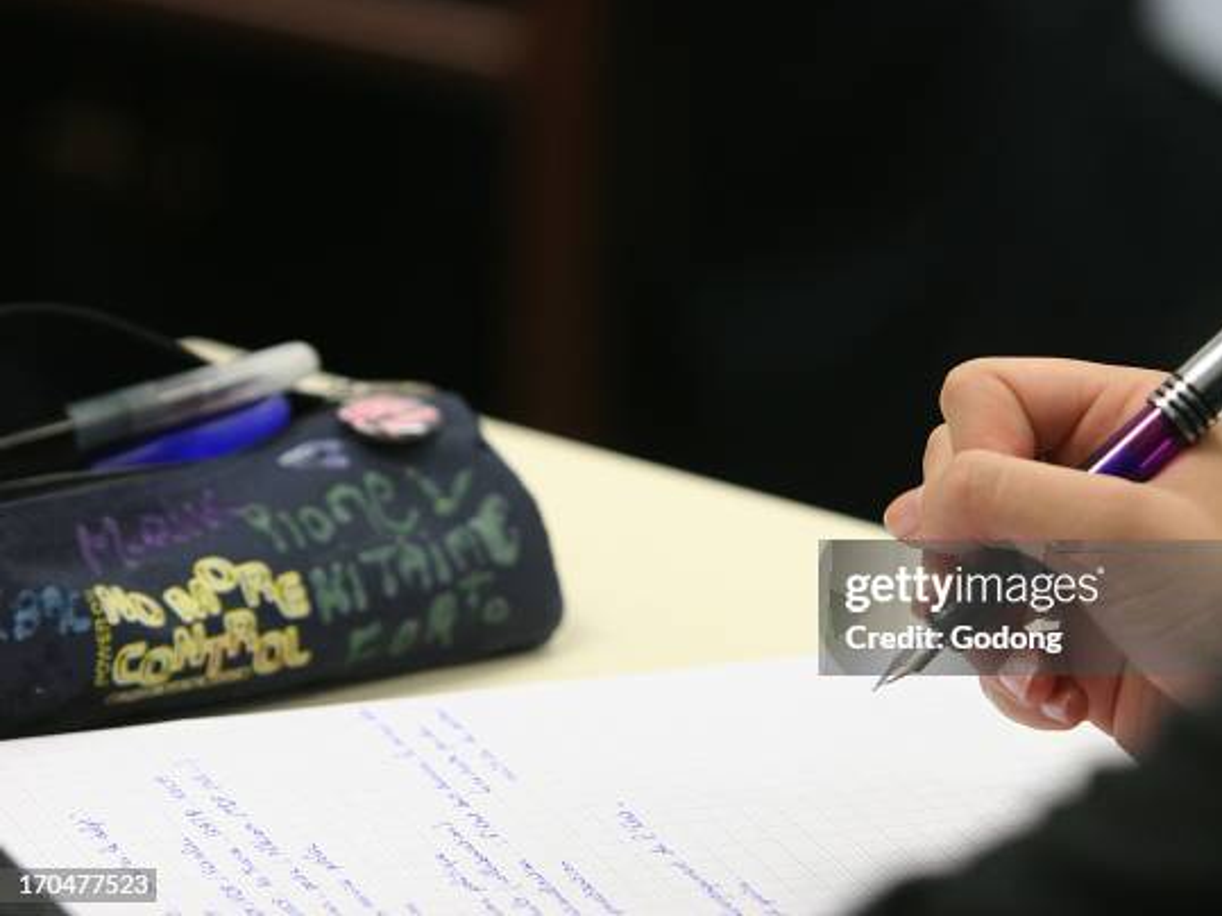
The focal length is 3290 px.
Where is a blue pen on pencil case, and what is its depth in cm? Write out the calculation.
Position in the image: (207, 436)
Edges: (91, 468), (291, 413)
Apparent span = √((291 - 91)² + (468 - 413)²) = 207 px
Actual span ≈ 4.9 cm
Distance = focal length × actual span / apparent span = 3290 × 4.9 / 207 = 77.9 cm
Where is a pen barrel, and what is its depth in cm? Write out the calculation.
Position in the image: (189, 395)
Edges: (73, 429), (316, 357)
Apparent span = √((316 - 73)² + (429 - 357)²) = 253 px
Actual span ≈ 6.1 cm
Distance = focal length × actual span / apparent span = 3290 × 6.1 / 253 = 79.3 cm
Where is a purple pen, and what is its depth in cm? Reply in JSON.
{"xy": [1218, 382], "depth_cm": 65.5}
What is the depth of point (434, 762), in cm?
70.9
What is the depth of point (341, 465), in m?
0.78
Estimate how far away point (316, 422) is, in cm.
79.3
